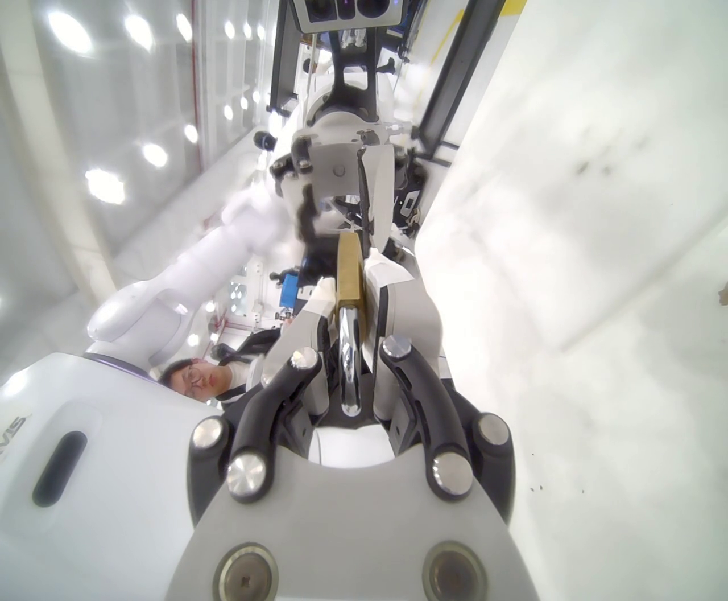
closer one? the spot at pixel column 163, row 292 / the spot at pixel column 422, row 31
The spot at pixel column 163, row 292.
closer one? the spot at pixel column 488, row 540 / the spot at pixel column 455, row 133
The spot at pixel column 488, row 540.
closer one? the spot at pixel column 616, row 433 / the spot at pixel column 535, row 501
The spot at pixel column 616, row 433.
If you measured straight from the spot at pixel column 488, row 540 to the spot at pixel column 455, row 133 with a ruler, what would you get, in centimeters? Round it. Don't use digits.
One hundred thirty-nine centimetres.
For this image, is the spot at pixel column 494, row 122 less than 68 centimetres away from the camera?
Yep.
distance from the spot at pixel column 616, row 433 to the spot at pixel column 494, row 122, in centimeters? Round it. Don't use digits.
Thirty-nine centimetres.
